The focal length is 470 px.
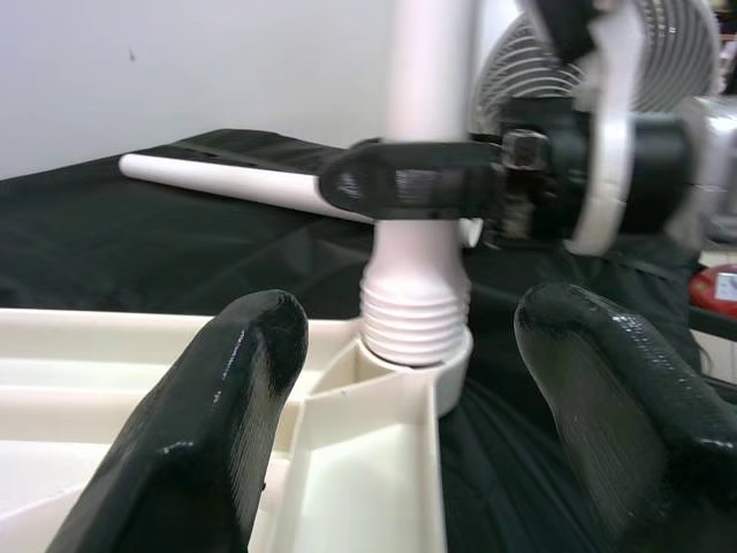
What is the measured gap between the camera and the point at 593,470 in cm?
7.2

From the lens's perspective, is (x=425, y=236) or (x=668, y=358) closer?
(x=668, y=358)

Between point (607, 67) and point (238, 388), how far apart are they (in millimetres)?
158

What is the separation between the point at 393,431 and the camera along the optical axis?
201mm

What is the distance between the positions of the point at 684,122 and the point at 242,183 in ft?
0.98

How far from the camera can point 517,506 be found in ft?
0.57

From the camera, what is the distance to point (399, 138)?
176mm

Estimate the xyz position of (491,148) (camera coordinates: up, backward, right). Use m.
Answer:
(0.045, -0.165, 0.041)

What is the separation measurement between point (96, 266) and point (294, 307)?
0.28m

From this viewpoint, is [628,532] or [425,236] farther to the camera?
[425,236]

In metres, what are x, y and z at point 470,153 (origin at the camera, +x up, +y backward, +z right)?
(0.043, -0.162, 0.033)

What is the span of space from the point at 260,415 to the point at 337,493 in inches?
4.71

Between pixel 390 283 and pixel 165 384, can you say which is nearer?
pixel 165 384

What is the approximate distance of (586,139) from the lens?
0.523 ft

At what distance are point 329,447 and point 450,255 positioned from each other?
0.09 metres

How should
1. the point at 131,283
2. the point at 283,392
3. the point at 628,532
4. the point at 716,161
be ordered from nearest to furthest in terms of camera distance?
the point at 628,532, the point at 283,392, the point at 716,161, the point at 131,283

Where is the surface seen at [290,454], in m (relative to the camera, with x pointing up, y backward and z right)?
(-0.069, -0.181, -0.032)

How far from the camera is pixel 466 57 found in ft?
0.55

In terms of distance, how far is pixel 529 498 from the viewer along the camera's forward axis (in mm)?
178

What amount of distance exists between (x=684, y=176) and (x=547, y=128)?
0.05 m

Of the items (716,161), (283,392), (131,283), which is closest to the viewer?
(283,392)

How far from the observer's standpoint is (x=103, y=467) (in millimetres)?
59

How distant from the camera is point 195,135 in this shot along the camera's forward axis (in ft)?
2.16
